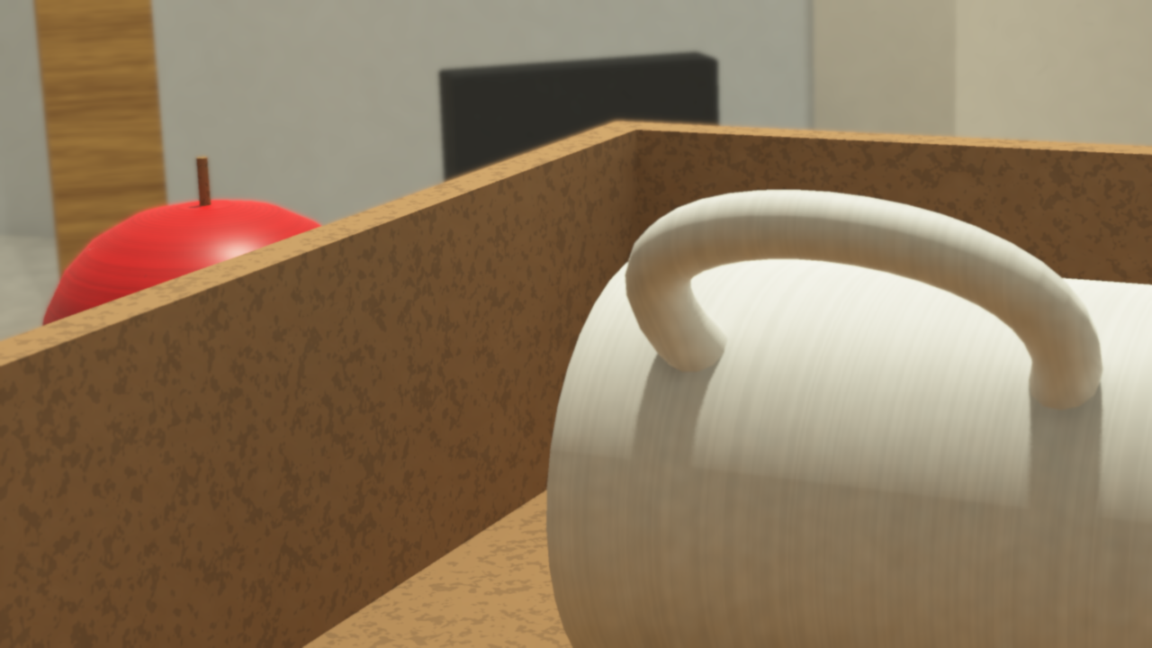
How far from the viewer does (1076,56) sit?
284.3 cm

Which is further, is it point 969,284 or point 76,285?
point 76,285

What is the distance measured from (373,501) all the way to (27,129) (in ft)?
13.560

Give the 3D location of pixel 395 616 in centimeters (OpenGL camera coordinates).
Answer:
(-3.4, -5.5, -41.7)

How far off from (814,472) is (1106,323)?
0.158 feet

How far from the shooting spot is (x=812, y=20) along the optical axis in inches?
146.02

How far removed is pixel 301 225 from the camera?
0.467 m

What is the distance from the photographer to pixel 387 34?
13.220 feet

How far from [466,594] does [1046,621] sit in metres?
0.144

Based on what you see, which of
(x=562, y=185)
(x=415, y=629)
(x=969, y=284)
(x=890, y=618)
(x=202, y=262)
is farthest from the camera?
(x=562, y=185)

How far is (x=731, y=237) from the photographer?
0.311m

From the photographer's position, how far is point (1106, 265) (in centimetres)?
46.9

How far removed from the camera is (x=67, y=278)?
46.0cm

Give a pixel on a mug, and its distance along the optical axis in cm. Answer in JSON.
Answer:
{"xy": [851, 439], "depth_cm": 32.7}

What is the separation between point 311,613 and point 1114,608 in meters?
0.158

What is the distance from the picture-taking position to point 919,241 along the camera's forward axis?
299 mm

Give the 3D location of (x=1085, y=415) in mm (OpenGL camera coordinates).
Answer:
(73, -13, -314)

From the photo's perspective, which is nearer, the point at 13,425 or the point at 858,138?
the point at 13,425
